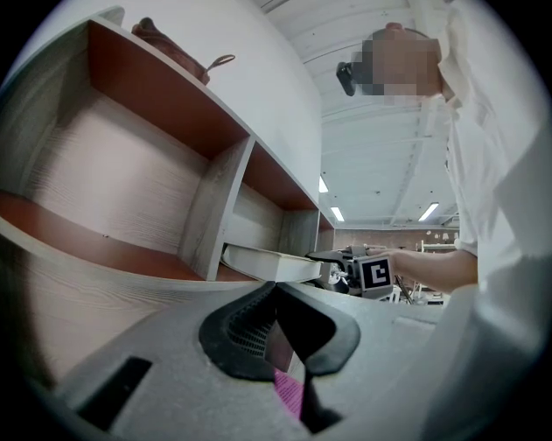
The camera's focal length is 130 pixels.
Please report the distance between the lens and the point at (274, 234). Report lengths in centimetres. 44.0 cm
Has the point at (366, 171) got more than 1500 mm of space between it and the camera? Yep
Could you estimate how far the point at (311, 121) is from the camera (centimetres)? 80.2 cm
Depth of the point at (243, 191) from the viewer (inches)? 13.0 in
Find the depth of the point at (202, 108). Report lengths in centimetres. 13.2 cm
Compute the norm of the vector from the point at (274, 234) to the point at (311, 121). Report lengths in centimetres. 88.2 cm
